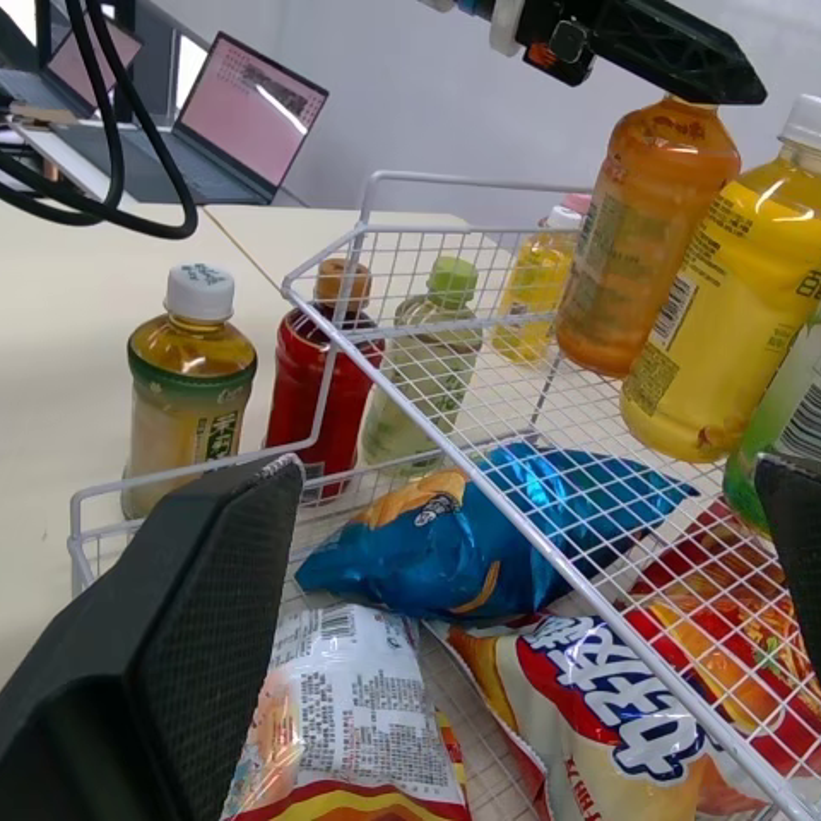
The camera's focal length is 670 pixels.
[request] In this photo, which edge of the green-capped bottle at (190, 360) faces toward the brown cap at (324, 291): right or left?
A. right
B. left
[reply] A.
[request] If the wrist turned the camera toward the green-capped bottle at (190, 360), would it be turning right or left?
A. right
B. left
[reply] B.
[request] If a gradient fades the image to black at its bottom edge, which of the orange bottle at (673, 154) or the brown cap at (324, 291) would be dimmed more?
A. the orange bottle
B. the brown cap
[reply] B.
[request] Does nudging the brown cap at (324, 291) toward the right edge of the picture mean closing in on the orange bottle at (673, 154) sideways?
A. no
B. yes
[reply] B.
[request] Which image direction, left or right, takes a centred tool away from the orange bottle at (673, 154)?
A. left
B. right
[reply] A.
